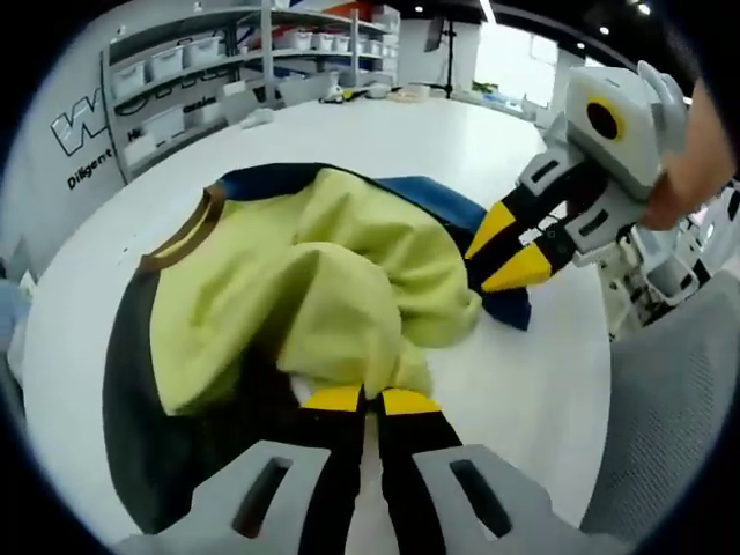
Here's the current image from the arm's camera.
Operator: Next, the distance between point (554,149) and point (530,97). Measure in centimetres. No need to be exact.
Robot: 508
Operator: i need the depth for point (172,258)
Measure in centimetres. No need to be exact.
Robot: 20
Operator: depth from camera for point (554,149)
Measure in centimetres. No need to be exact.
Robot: 13
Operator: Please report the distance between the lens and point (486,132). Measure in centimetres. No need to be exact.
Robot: 63
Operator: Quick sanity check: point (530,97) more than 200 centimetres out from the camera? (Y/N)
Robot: Y
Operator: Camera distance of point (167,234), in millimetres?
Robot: 245
